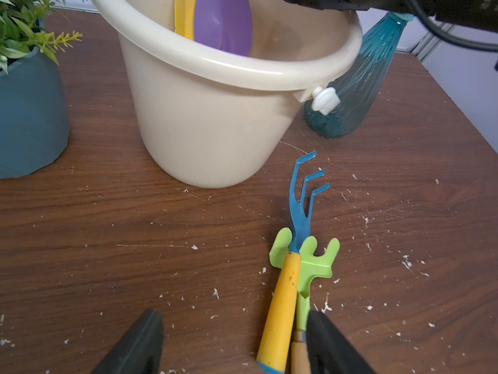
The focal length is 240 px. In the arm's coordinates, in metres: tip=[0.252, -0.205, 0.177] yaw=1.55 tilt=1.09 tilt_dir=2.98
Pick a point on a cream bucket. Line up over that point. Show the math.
Cream bucket: pixel (222, 67)
Where the gripper would land: (186, 336)
Gap right in the image ~ -0.010 m, after correcting for the viewing angle (in raw pixels, the point is right of the landing spot)
Gap up in the image ~ 0.116 m
Image right, in the arm's axes = (cos(yaw), sin(yaw)) = (cos(1.55), sin(1.55)) = (0.021, 1.000)
Image up, in the arm's axes = (-sin(yaw), cos(yaw)) = (-1.000, 0.021)
Move = gap right * image right + gap up * image up = -0.010 * (0.021, 1.000) + 0.116 * (-1.000, 0.021) = (-0.116, -0.008) m
Target = tip + move = (0.252, -0.205) + (-0.116, -0.008) = (0.136, -0.213) m
Distance to move = sqrt((-0.116)**2 + (-0.008)**2) = 0.116 m
Lined up to begin with (within 0.02 m)? 0.116 >= 0.02, so no
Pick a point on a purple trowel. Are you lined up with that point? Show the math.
Purple trowel: pixel (223, 14)
Where the gripper would land: (186, 336)
Gap right in the image ~ -0.003 m
Gap up in the image ~ 0.267 m
Image right, in the arm's axes = (cos(yaw), sin(yaw)) = (cos(1.55), sin(1.55)) = (0.021, 1.000)
Image up, in the arm's axes = (-sin(yaw), cos(yaw)) = (-1.000, 0.021)
Move = gap right * image right + gap up * image up = -0.003 * (0.021, 1.000) + 0.267 * (-1.000, 0.021) = (-0.267, 0.003) m
Target = tip + move = (0.252, -0.205) + (-0.267, 0.003) = (-0.015, -0.202) m
Distance to move = sqrt((-0.267)**2 + 0.003**2) = 0.267 m
Lined up (within 0.02 m)? 0.267 >= 0.02, so no
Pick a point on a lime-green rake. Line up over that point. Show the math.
Lime-green rake: pixel (316, 260)
Where the gripper would land: (186, 336)
Gap right in the image ~ 0.135 m
Gap up in the image ~ 0.068 m
Image right, in the arm's axes = (cos(yaw), sin(yaw)) = (cos(1.55), sin(1.55)) = (0.021, 1.000)
Image up, in the arm's axes = (-sin(yaw), cos(yaw)) = (-1.000, 0.021)
Move = gap right * image right + gap up * image up = 0.135 * (0.021, 1.000) + 0.068 * (-1.000, 0.021) = (-0.065, 0.136) m
Target = tip + move = (0.252, -0.205) + (-0.065, 0.136) = (0.187, -0.069) m
Distance to move = sqrt((-0.065)**2 + 0.136**2) = 0.151 m
Lined up to begin with (within 0.02 m)? 0.151 >= 0.02, so no
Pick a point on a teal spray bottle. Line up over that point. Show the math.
Teal spray bottle: pixel (357, 79)
Where the gripper would land: (186, 336)
Gap right in the image ~ 0.196 m
Gap up in the image ~ 0.281 m
Image right, in the arm's axes = (cos(yaw), sin(yaw)) = (cos(1.55), sin(1.55)) = (0.021, 1.000)
Image up, in the arm's axes = (-sin(yaw), cos(yaw)) = (-1.000, 0.021)
Move = gap right * image right + gap up * image up = 0.196 * (0.021, 1.000) + 0.281 * (-1.000, 0.021) = (-0.277, 0.202) m
Target = tip + move = (0.252, -0.205) + (-0.277, 0.202) = (-0.025, -0.003) m
Distance to move = sqrt((-0.277)**2 + 0.202**2) = 0.343 m
Lined up to begin with (within 0.02 m)? 0.343 >= 0.02, so no
